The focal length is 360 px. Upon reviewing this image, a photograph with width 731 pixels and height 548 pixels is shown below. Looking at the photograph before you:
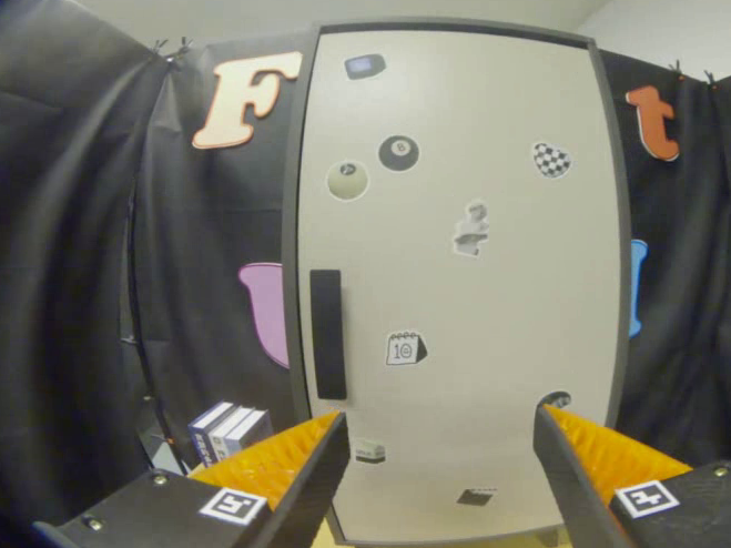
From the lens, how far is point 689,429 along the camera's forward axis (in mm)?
777

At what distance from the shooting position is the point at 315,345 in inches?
13.78

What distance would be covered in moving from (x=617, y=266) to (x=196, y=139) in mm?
980

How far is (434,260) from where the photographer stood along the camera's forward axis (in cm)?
35.3

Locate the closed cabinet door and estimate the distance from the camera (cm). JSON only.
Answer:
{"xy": [458, 282], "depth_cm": 35.2}

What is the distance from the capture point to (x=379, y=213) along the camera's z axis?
35.7cm

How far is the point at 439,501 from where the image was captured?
14.99 inches

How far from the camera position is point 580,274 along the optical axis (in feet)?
1.103

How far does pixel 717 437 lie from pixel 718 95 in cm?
140.9

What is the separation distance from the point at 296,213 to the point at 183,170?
681 mm

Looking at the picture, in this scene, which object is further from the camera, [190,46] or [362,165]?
[190,46]

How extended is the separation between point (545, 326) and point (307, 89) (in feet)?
1.323

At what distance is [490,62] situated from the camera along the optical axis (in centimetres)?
34.2

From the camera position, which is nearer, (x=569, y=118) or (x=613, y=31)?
(x=569, y=118)

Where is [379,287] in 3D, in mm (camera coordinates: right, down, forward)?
(14, 16, 360)

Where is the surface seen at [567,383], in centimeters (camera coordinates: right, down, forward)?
(21.9, 14.4, 34.4)

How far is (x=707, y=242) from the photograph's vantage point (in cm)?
72.0

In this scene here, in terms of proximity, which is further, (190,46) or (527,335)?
(190,46)
